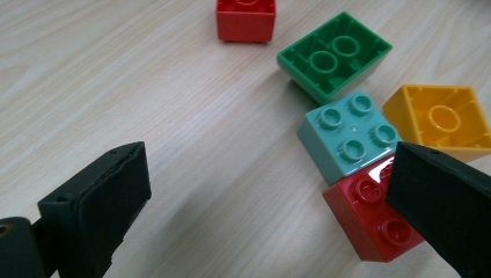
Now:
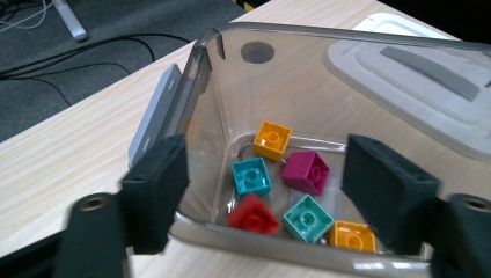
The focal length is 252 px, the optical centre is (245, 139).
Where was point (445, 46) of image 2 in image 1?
out of view
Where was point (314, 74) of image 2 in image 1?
out of view
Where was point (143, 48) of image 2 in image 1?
out of view
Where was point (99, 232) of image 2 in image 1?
on the gripper
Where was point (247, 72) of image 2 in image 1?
out of view
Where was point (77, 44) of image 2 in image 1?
out of view
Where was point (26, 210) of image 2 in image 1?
out of view
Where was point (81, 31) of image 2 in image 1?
out of view
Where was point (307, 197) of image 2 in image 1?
out of view
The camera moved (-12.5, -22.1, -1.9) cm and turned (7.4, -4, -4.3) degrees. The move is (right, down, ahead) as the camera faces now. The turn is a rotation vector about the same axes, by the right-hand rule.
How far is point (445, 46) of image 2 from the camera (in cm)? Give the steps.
Same point in image 1: out of view, so can't triangulate
Depth by eye ≈ 17.9 cm
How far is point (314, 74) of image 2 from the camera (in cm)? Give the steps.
Same point in image 1: out of view, so can't triangulate
Depth by eye ≈ 21.8 cm
